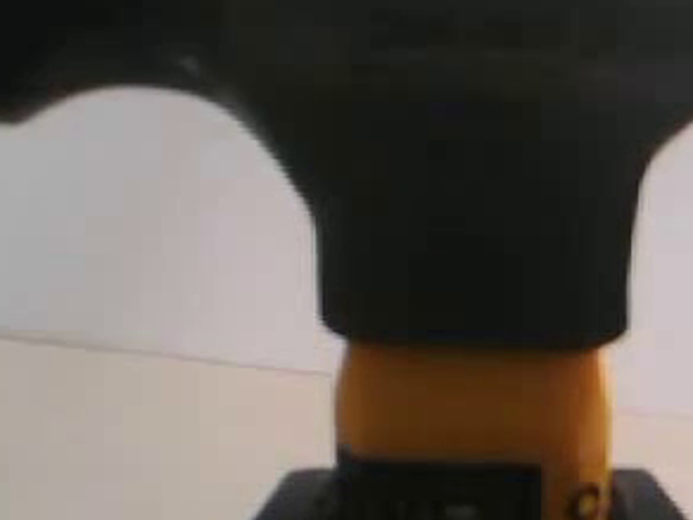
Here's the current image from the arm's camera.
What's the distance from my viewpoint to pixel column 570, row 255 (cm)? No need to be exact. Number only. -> 9
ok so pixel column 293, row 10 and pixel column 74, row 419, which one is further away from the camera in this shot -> pixel column 74, row 419
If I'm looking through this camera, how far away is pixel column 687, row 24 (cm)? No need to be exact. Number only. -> 8
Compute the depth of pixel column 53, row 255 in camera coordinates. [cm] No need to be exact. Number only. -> 54
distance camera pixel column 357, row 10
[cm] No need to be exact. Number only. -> 8
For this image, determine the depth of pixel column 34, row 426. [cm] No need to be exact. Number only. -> 52
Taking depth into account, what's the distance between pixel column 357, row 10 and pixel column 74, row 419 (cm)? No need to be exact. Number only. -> 48
